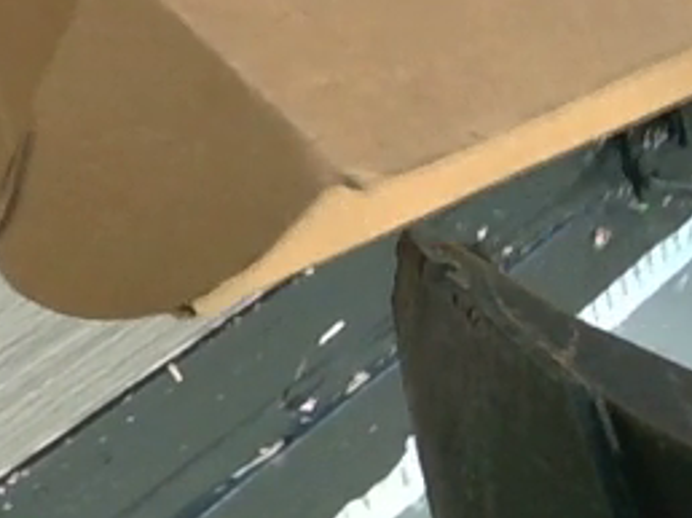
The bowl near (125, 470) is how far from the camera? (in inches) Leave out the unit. No bowl in view.
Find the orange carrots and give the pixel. Not visible.
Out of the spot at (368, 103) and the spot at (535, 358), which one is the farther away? spot at (368, 103)
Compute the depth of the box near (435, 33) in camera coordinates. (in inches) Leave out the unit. 6.2
